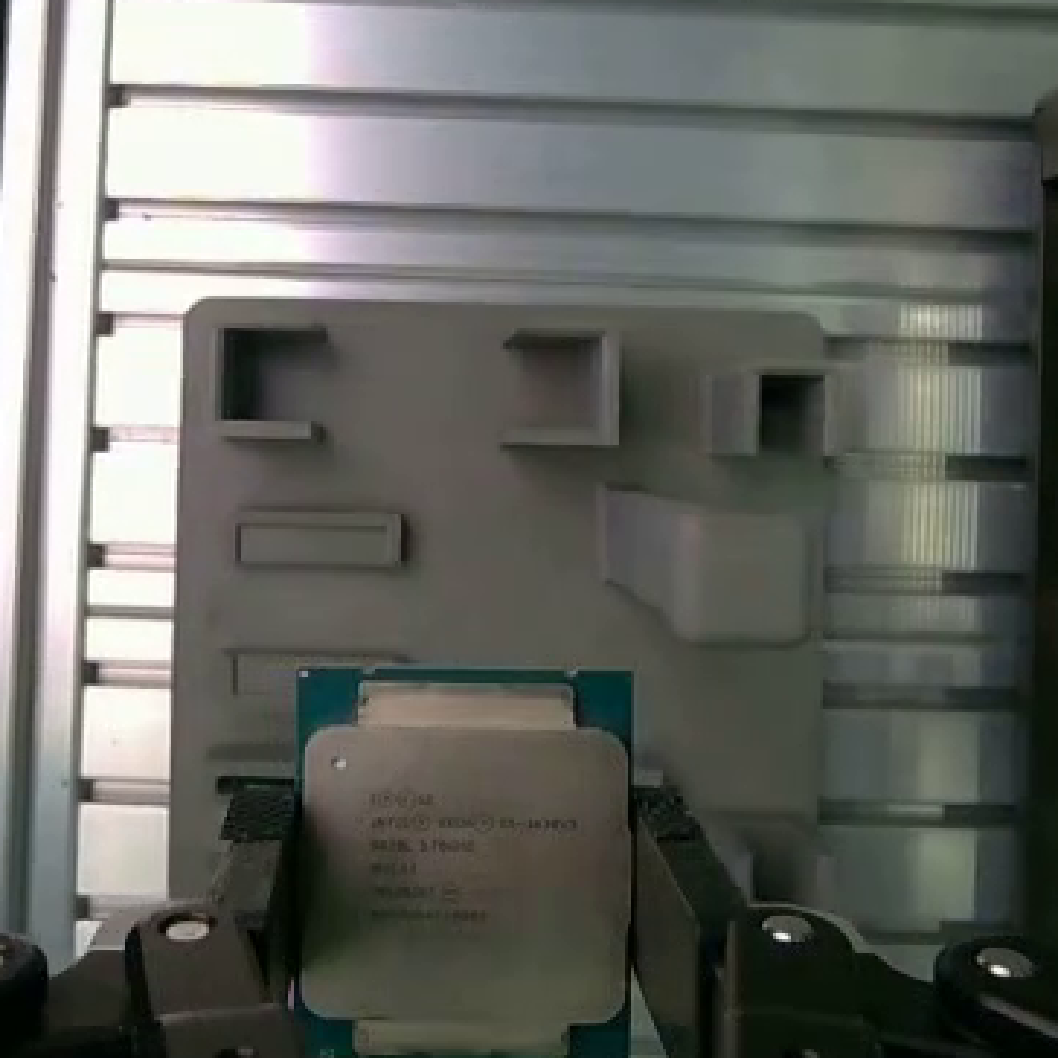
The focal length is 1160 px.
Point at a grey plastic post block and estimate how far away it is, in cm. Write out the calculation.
Position in the image: (762, 411)
Edges: (704, 411), (838, 411)
Apparent size = 838 - 704 = 134 px
Physical size ≈ 4.5 cm
Depth = focal length · physical size / apparent size = 1160 · 4.5 / 134 = 39.0 cm
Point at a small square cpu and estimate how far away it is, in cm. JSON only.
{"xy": [466, 794], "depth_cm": 14.9}
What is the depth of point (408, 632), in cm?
38.8
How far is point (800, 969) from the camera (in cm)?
10.3
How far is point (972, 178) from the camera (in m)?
0.402
